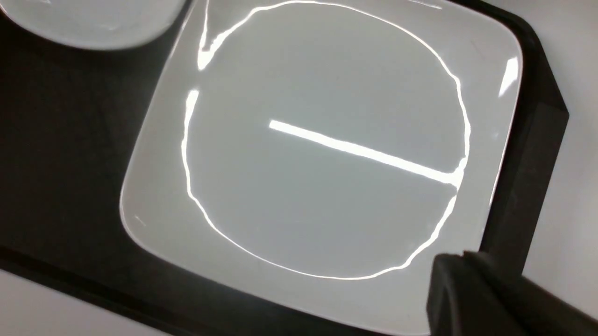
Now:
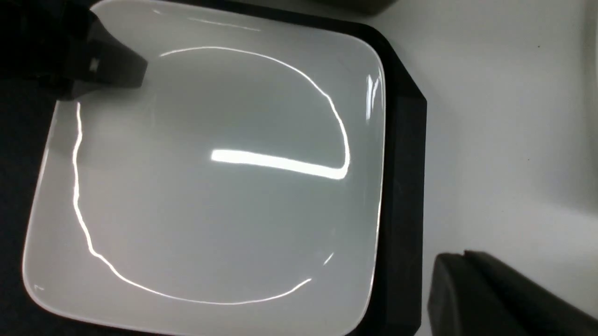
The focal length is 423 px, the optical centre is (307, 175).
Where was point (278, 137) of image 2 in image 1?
[392, 116]
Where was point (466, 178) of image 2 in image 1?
[589, 203]
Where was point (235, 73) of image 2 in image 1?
[360, 39]
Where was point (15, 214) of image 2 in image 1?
[123, 140]
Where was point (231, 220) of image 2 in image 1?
[327, 193]
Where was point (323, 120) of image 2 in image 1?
[444, 106]
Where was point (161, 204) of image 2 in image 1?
[261, 160]
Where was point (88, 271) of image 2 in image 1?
[181, 211]
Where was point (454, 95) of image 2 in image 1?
[596, 107]
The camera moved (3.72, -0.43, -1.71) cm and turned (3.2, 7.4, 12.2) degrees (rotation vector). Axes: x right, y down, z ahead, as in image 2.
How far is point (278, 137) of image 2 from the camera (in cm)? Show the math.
In image 1: (392, 116)
Lens distortion: small
With the camera's turn undone = (392, 116) rotated by (-3.2, -7.4, -12.2) degrees = (325, 130)
Parallax in x = 325 − 278 = 47 px
Pixels from centre = 325 − 307 = 18 px
Depth = (focal length × move right − pixels from centre × move ahead) / parallax = (423 × 3.72 − 18 × (-1.71)) / 47 = (1573.56 − (-30.78)) / 47 = 1604.34 / 47 = 34.1 cm
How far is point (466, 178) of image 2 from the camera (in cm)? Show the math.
In image 1: (589, 203)
Lens distortion: small
With the camera's turn undone = (589, 203) rotated by (-3.2, -7.4, -12.2) degrees = (519, 173)
Parallax in x = 519 − 466 = 53 px
Pixels from centre = 519 − 307 = 212 px
Depth = (focal length × move right − pixels from centre × move ahead) / parallax = (423 × 3.72 − 212 × (-1.71)) / 53 = (1573.56 − (-362.52)) / 53 = 1936.08 / 53 = 36.5 cm
